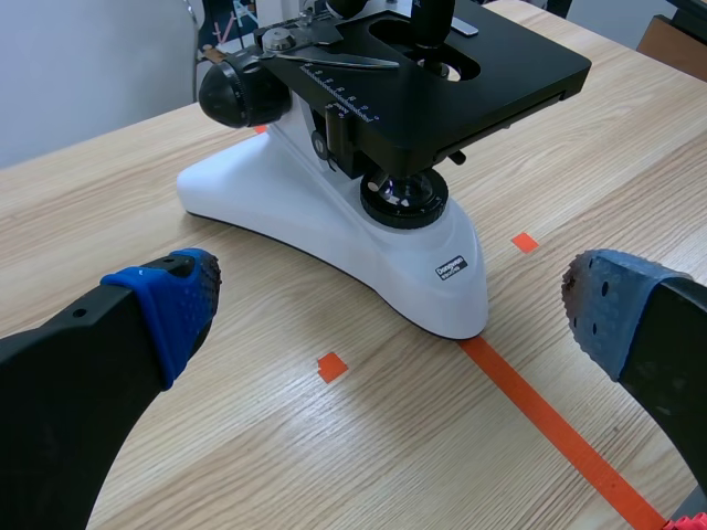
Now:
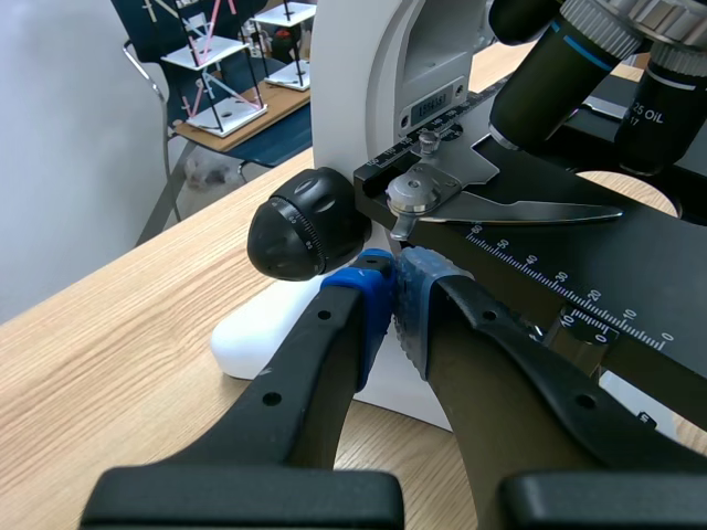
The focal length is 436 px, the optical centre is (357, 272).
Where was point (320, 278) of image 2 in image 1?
[263, 145]
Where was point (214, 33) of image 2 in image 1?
out of view
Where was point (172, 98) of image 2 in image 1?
[206, 24]
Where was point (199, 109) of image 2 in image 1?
[228, 37]
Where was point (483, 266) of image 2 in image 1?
[306, 86]
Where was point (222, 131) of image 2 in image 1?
hidden
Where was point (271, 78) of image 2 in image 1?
hidden
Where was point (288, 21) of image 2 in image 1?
out of view
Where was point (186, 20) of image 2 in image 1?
out of view
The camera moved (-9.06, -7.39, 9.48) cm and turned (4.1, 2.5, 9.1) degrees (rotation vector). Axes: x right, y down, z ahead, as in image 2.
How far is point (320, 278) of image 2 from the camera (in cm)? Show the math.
Match in image 1: (263, 145)
Lens distortion: small
Corrected for the turn = (263, 145) rotated by (-4.1, -2.5, -9.1) degrees = (228, 195)
Shift in x = 228 − 320 = -92 px
Pixels from centre = 228 − 357 = -129 px
Depth = (focal length × move right − pixels from centre × move ahead) ÷ shift = (436 × (-9.06) − (-129) × 9.48) ÷ (-92) = (-3950.16 − (-1222.92)) ÷ (-92) = -2727.24 ÷ (-92) = 29.6 cm
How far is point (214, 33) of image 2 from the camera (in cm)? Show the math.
Match in image 1: out of view, so can't triangulate
Depth ≈ 108.4 cm
